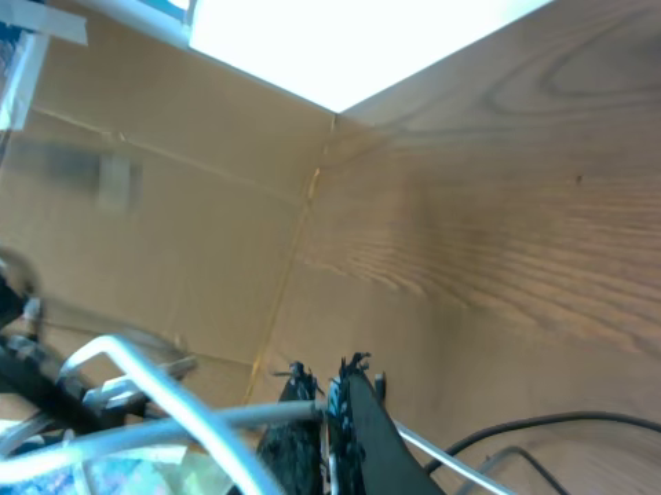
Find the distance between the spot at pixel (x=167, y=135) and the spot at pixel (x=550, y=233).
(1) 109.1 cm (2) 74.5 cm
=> 2
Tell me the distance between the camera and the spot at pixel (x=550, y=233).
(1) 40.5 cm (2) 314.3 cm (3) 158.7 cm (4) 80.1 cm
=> 1
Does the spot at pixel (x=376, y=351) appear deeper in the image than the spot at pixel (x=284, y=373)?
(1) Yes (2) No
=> 2
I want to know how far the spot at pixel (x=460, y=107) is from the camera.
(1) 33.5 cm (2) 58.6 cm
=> 2
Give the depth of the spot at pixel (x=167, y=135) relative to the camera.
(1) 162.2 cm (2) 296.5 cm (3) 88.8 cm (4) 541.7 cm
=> 3
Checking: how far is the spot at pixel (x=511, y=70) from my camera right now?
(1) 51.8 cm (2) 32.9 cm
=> 1
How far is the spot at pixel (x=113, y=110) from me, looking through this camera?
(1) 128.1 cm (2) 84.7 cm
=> 2
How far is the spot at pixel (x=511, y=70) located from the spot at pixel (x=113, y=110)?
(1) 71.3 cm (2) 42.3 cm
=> 1
